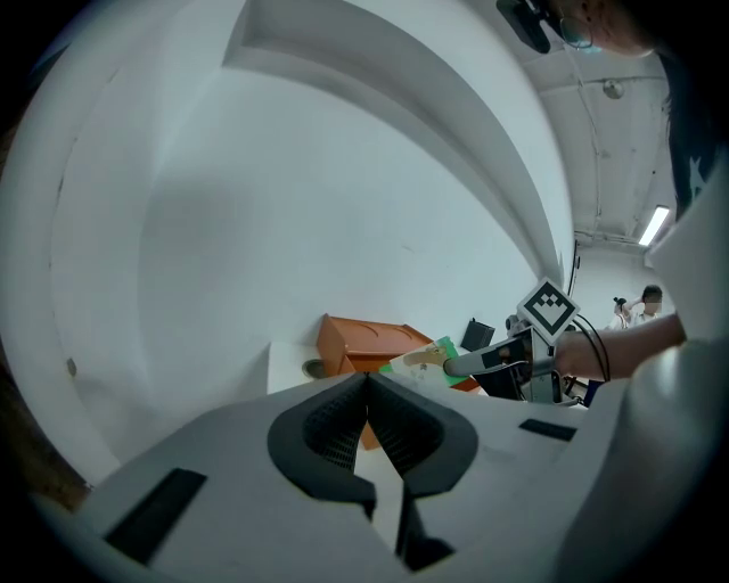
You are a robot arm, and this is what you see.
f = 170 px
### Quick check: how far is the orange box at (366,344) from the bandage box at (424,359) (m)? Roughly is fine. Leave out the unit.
0.15

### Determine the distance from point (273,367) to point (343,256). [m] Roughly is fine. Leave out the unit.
0.30

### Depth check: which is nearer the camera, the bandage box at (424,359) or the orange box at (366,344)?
bandage box

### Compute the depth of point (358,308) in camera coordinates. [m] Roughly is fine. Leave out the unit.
0.44

